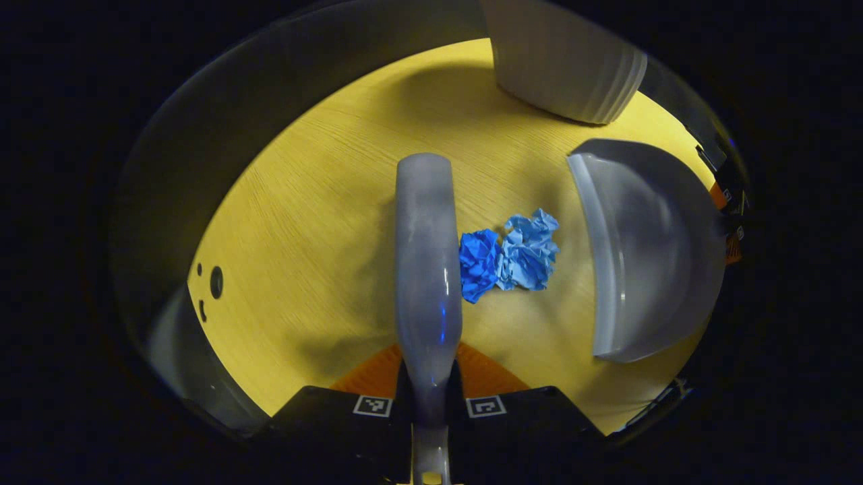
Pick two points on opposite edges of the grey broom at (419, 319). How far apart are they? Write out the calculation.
Physical span: about 3.4 cm
Opposite edges: (395, 319), (462, 319)
Span in pixels = 462 - 395 = 67 px
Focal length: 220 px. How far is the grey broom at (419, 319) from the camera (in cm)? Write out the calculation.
Depth = focal length * physical span / span in pixels = 220 * 3.4 / 67 = 11.2 cm
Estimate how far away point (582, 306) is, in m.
0.146
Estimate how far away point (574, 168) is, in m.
0.173
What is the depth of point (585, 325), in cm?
14.1
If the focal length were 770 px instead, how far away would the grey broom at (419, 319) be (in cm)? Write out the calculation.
Depth = focal length * physical span / span in pixels = 770 * 3.4 / 67 = 39.1 cm
